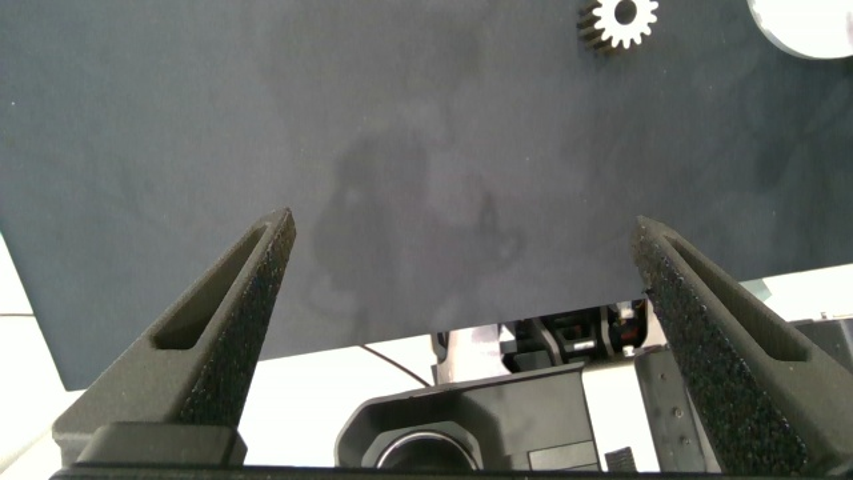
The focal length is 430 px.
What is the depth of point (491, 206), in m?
0.314
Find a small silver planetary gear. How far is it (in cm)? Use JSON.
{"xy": [615, 22], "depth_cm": 27.1}
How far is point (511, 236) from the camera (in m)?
0.321
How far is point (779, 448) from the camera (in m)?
0.070
